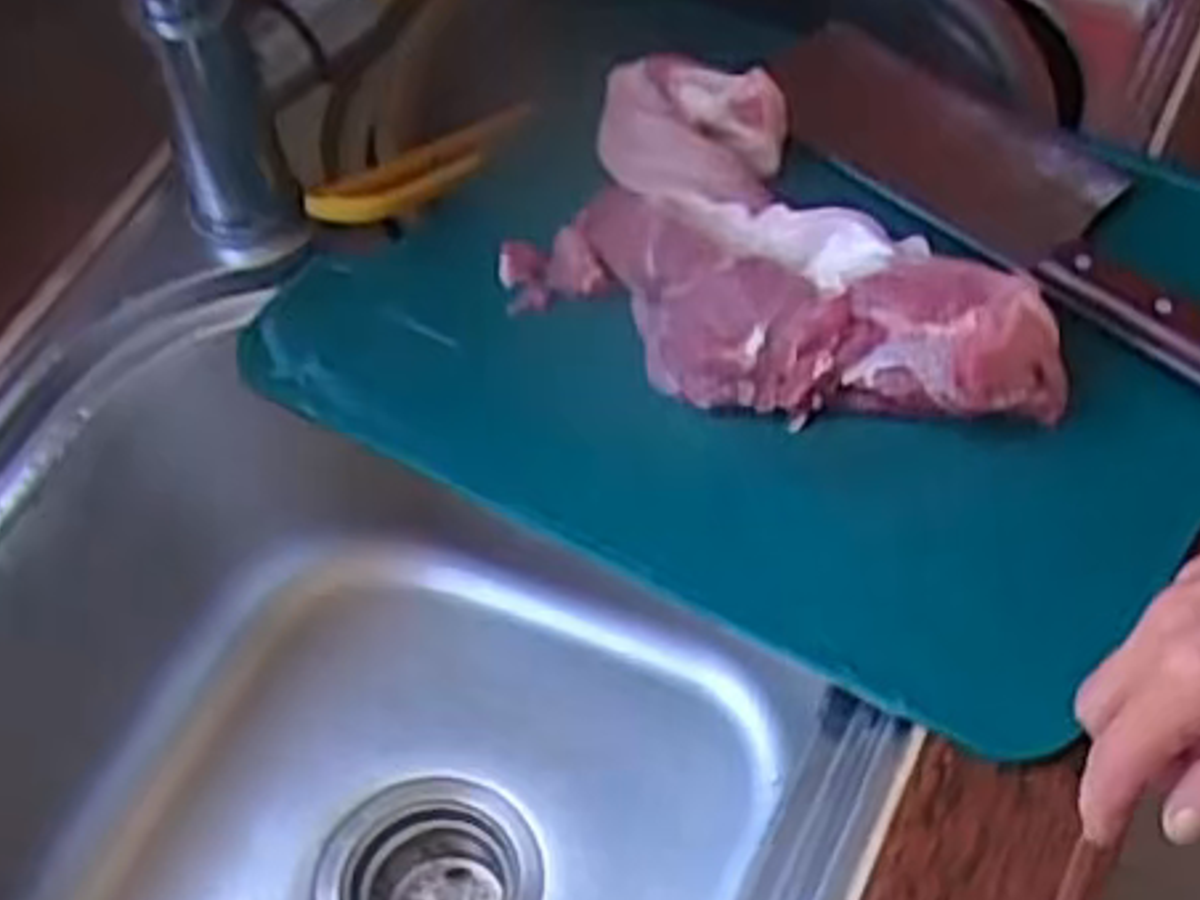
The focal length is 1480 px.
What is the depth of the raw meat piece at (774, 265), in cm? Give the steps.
Edge pixels: (595, 136), (1061, 419)
True size: about 22.5 cm
Apparent size = sqrt((1061 - 595)^2 + (419 - 136)^2) = 545 px
Depth = focal length * true size / apparent size = 1480 * 22.5 / 545 = 61.1 cm
